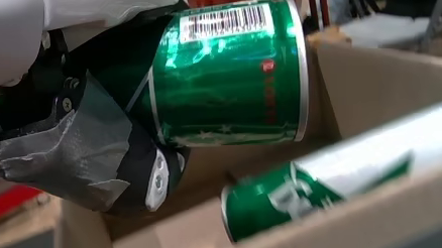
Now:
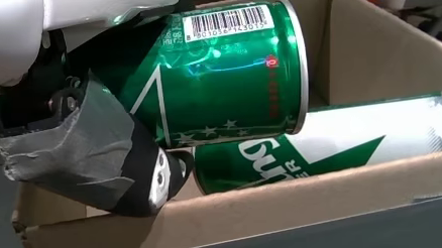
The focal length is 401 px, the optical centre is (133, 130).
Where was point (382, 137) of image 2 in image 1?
[410, 151]
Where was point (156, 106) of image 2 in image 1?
moved
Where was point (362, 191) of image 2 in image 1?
[414, 205]
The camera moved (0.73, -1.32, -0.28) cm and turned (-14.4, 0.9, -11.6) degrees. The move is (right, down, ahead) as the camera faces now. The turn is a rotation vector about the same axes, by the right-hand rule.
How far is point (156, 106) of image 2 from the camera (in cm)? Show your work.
Same point in image 1: it moved, so can't triangulate
Depth ≈ 12.3 cm
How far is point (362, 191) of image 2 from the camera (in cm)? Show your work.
Same point in image 1: (414, 205)
Lens distortion: small
Without the rotation = (414, 205) rotated by (14.4, -0.9, 11.6) degrees = (386, 156)
Shift in y = 156 − 191 = -35 px
Pixels from centre = 156 − 130 = 26 px
Depth = (focal length × move down − pixels from centre × move ahead) / shift = (401 × (-1.32) − 26 × (-0.28)) / (-35) = (-529.32 − (-7.28)) / (-35) = -522.04 / (-35) = 14.9 cm
